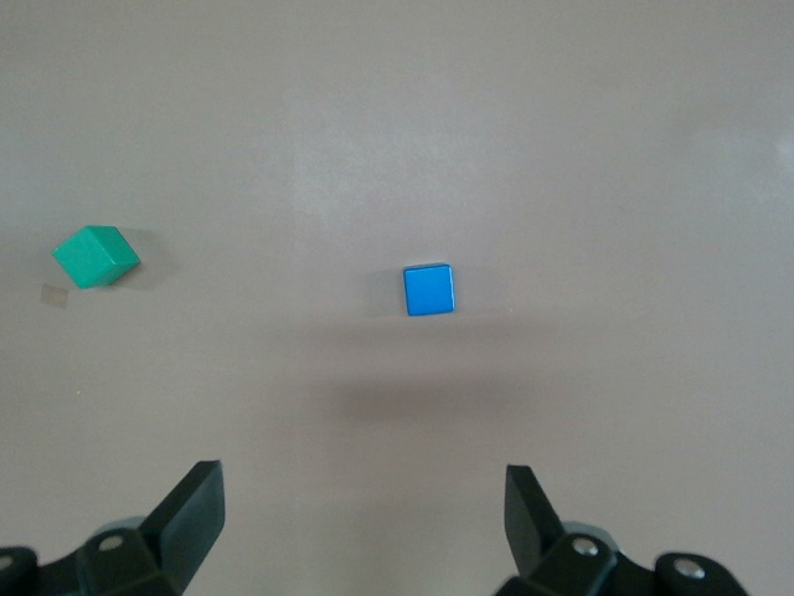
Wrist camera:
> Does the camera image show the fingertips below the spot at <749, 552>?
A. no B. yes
A
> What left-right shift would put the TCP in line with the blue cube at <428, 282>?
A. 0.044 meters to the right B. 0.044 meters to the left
A
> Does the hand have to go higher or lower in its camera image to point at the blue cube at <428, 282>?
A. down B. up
B
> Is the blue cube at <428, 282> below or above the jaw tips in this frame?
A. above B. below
A
